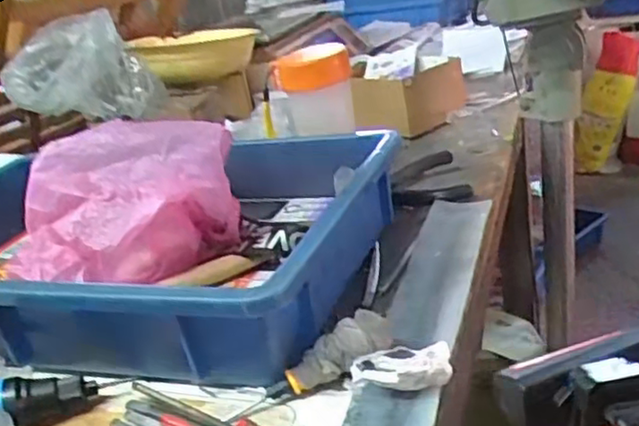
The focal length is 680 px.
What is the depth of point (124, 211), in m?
0.495
